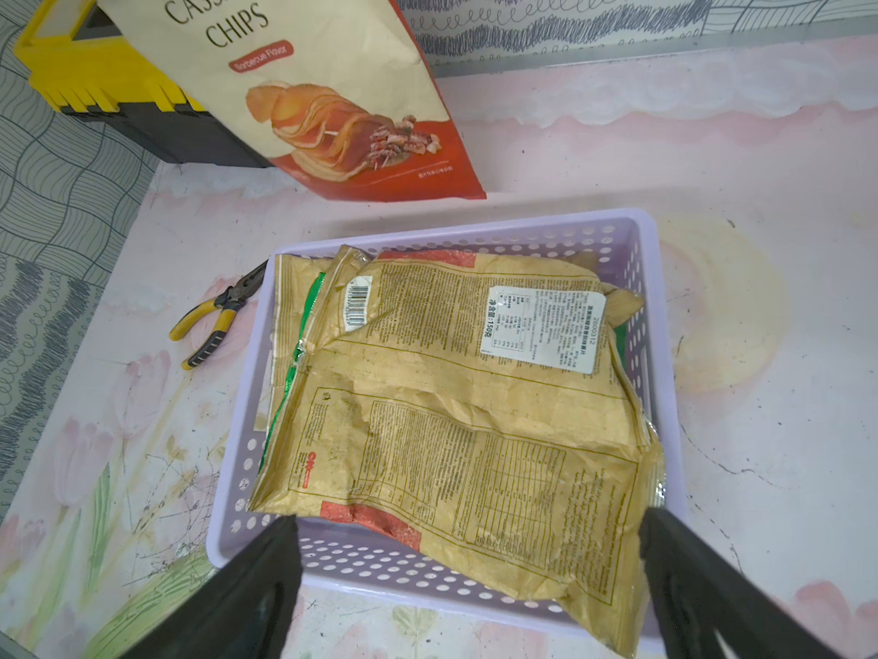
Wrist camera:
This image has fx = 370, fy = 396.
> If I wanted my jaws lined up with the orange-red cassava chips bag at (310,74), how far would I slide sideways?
left by 11.8 centimetres
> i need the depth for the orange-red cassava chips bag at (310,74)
27.0 centimetres
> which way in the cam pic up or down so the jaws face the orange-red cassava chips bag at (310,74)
up
